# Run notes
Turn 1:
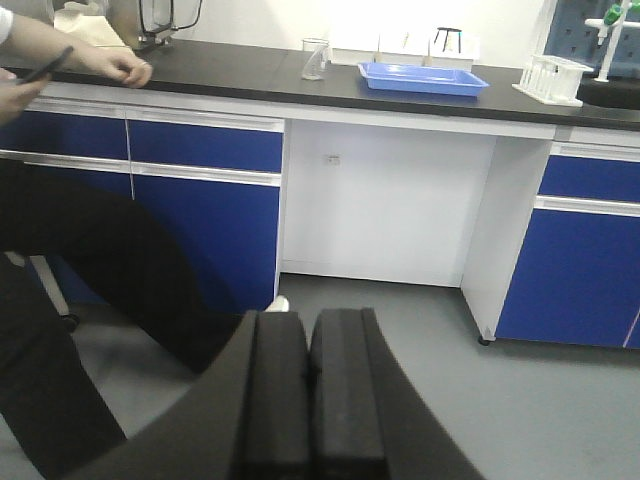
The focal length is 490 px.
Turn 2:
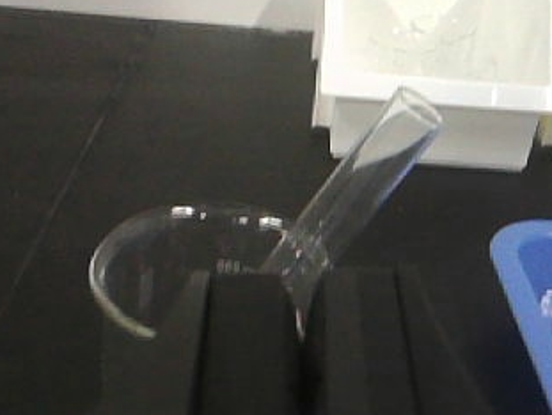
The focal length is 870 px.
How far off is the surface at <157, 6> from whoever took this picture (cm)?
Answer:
The surface at <157, 6> sits about 79 cm away.
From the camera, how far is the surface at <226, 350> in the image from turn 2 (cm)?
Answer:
I'd estimate 10 cm.
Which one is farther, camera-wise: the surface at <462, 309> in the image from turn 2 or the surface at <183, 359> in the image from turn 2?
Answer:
The surface at <462, 309> in the image from turn 2 lies farther out.
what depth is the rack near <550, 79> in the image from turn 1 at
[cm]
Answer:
It's roughly 127 cm from the lens.
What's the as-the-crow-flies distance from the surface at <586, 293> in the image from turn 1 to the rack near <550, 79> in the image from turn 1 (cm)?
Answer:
I get 60 cm.
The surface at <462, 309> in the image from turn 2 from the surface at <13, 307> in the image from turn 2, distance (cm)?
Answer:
Somewhere around 21 cm.
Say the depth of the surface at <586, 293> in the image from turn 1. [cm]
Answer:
Approximately 137 cm.
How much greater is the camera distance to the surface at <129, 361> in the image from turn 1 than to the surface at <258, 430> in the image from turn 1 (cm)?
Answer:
About 128 cm further away.
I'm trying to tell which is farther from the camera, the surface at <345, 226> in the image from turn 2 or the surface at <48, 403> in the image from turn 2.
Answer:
The surface at <48, 403> in the image from turn 2, by depth.
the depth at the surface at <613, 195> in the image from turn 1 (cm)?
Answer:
125 cm, roughly.
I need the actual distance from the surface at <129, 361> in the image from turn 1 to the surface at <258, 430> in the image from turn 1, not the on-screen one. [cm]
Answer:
approx 141 cm
